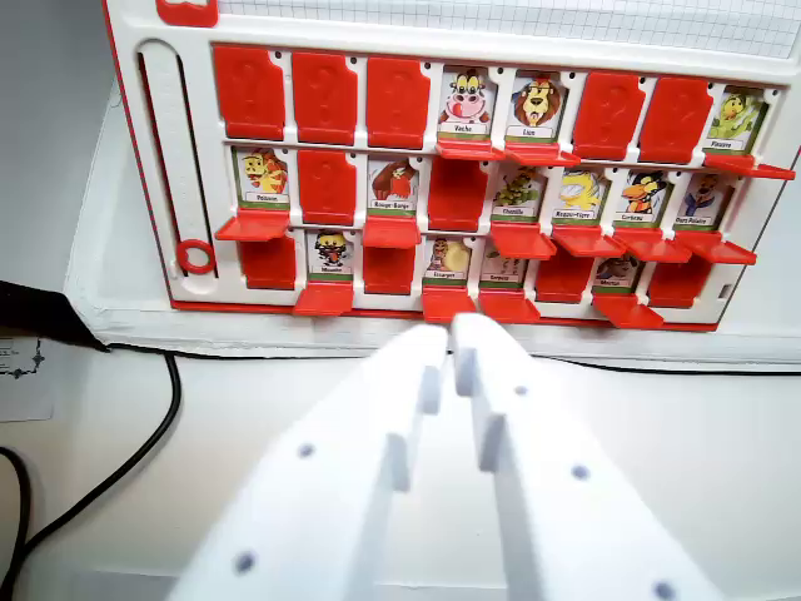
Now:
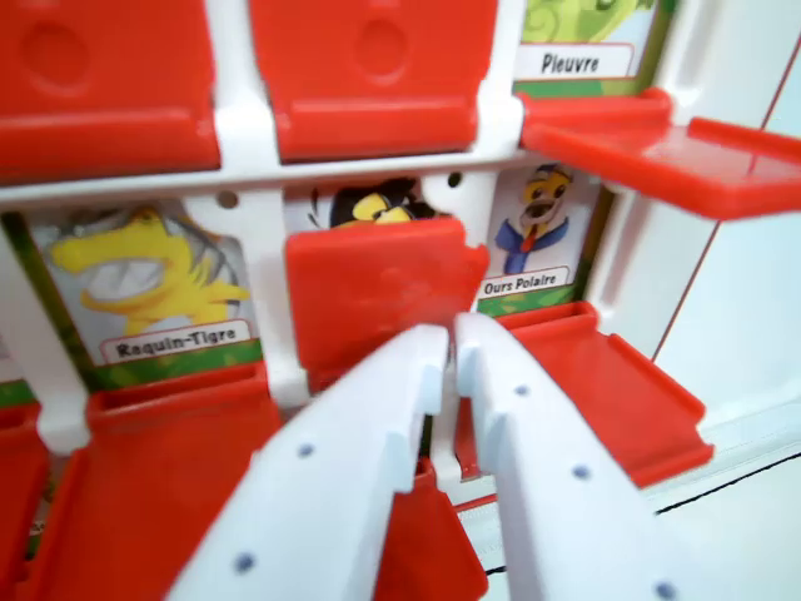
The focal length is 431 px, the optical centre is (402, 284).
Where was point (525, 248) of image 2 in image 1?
[695, 205]
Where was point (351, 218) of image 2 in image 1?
[639, 182]
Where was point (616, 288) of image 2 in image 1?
[730, 226]
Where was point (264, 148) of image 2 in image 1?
[635, 156]
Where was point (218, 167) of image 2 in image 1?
[621, 160]
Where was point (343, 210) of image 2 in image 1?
[638, 179]
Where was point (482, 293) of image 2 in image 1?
[674, 221]
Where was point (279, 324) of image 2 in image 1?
[609, 212]
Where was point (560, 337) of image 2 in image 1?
[705, 240]
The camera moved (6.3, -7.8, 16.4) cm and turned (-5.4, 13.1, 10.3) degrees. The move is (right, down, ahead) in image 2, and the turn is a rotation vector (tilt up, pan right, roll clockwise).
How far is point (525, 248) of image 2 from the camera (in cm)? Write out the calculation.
Match in image 1: (695, 205)
Lens distortion: small
With the camera's turn undone = (695, 205) rotated by (5.4, -13.1, -10.3) degrees = (554, 135)
Parallax in y = 135 - 248 = -113 px
Pixels from centre = 135 - 284 = -149 px
Depth = (focal length * move down - pixels from centre * move ahead) / parallax = (431 * (-7.8) - (-149) * 16.4) / (-113) = (-3361.8 - (-2443.6)) / (-113) = -918.2 / (-113) = 8.1 cm
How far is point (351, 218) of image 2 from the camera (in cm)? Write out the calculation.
Match in image 1: (639, 182)
Lens distortion: small
With the camera's turn undone = (639, 182) rotated by (5.4, -13.1, -10.3) degrees = (505, 119)
Parallax in x = 505 - 351 = 154 px
Pixels from centre = 505 - 402 = 103 px
Depth = (focal length * move right - pixels from centre * move ahead) / parallax = (431 * 6.3 - 103 * 16.4) / 154 = (2715.3 - 1689.2) / 154 = 1026.1 / 154 = 6.7 cm
